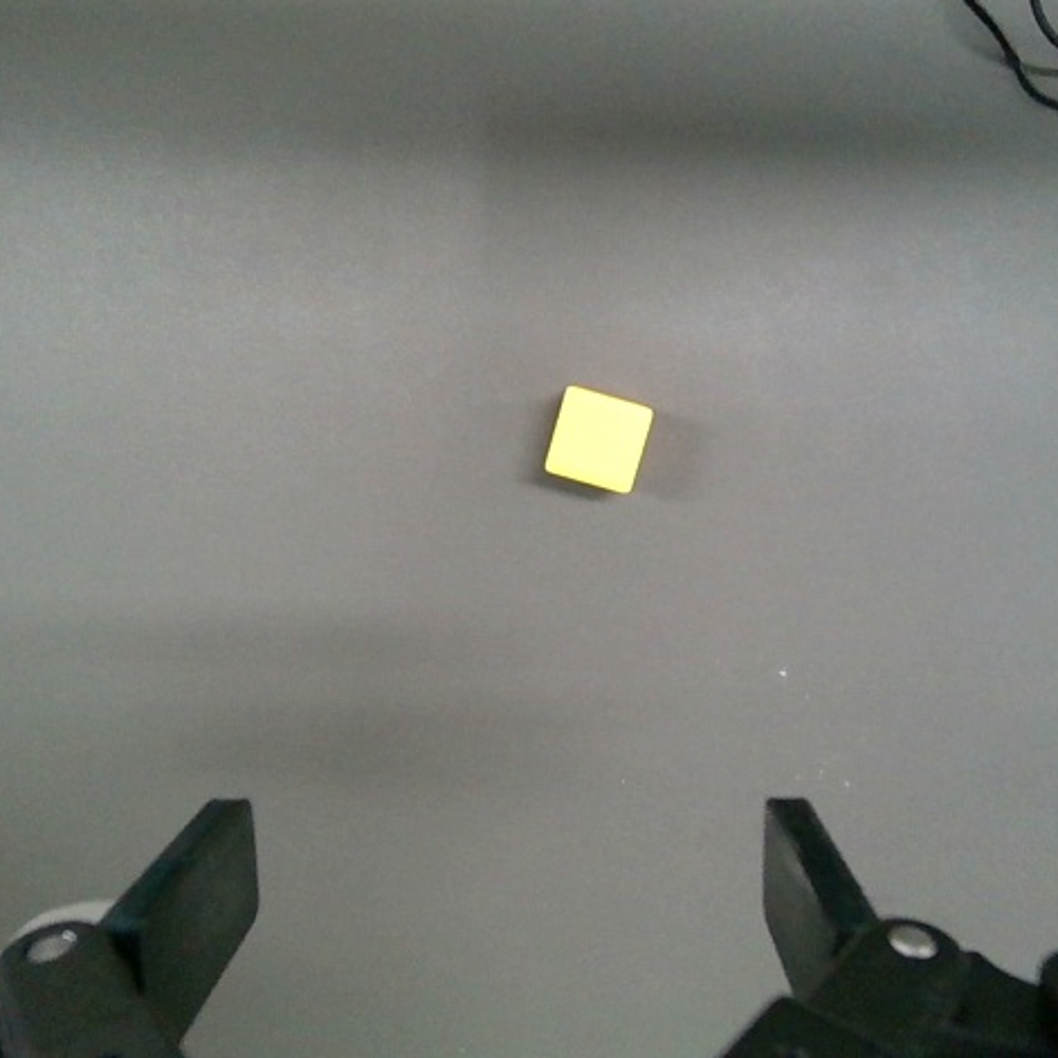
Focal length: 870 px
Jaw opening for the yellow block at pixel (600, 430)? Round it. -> About 5 centimeters, judging by the image.
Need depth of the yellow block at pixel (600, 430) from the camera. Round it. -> Depth: 48 centimeters.
